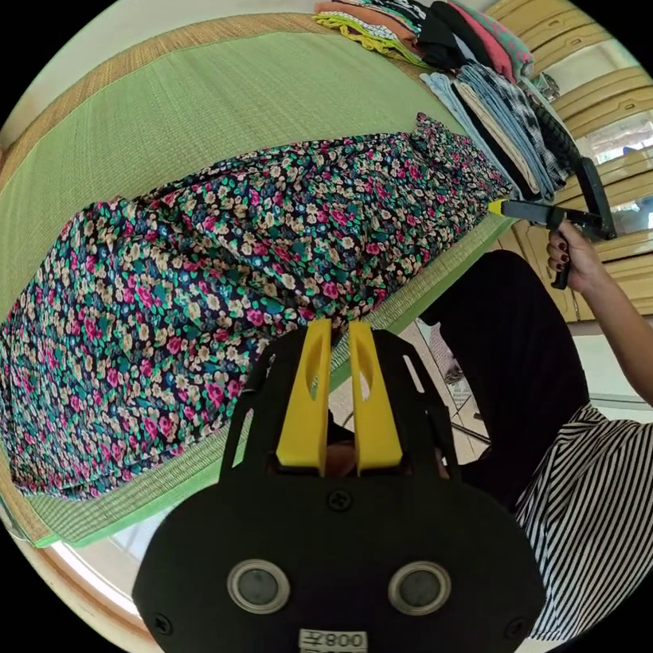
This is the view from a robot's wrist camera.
1. Depth to the point at x=479, y=225, please.
A. 78.4 centimetres
B. 36.9 centimetres
B
2. depth check: the point at x=502, y=224 vs the point at x=380, y=211, which is farther
A. the point at x=380, y=211
B. the point at x=502, y=224
B
3. Camera-to-point at x=462, y=146 range?
A. 72.3 centimetres
B. 21.9 centimetres
C. 39.8 centimetres
D. 12.0 centimetres
C
4. Calculate the distance from the point at x=462, y=146 to the point at x=277, y=253.
A. 56.6 centimetres
B. 203.9 centimetres
C. 107.4 centimetres
A
5. Could you estimate how far the point at x=514, y=267 is from the camera?
A. 16.7 centimetres
B. 33.9 centimetres
C. 8.2 centimetres
D. 68.9 centimetres
B
6. How far does the camera sit from the point at x=277, y=253?
A. 26.6 centimetres
B. 14.7 centimetres
C. 8.1 centimetres
A
